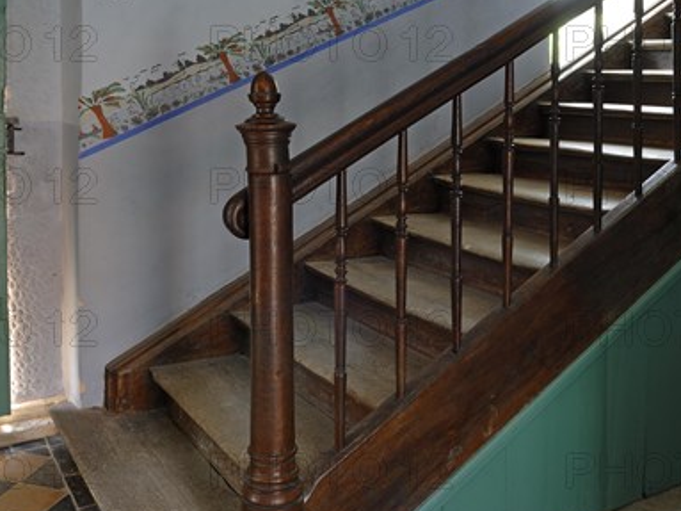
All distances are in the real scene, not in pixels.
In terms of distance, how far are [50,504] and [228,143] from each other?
1.35 meters

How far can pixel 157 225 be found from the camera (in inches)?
121

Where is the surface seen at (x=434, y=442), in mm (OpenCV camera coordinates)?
(225, 444, 2048)

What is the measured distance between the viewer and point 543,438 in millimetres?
2227

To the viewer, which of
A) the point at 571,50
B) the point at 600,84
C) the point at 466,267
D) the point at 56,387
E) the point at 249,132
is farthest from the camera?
the point at 571,50

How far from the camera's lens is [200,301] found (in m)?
3.15

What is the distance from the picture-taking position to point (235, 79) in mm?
3127

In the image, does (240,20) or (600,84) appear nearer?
(600,84)

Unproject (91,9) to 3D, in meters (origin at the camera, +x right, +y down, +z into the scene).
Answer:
(-0.83, -0.82, 2.89)

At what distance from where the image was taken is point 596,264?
2232 mm

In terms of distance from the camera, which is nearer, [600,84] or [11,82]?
[600,84]

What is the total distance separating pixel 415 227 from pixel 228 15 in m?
1.01

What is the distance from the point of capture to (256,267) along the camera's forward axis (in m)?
1.82

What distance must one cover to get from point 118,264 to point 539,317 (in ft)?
5.07

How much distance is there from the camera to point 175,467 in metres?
2.56

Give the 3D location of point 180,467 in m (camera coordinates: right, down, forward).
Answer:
(-0.47, 0.62, 2.56)

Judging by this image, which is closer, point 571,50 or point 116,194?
point 116,194

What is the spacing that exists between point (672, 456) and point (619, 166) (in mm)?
921

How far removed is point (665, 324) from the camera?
2394 mm

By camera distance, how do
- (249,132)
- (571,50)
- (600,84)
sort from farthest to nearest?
(571,50), (600,84), (249,132)

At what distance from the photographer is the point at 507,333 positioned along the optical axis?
211cm

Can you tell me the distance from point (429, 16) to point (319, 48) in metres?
0.53

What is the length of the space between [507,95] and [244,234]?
73cm
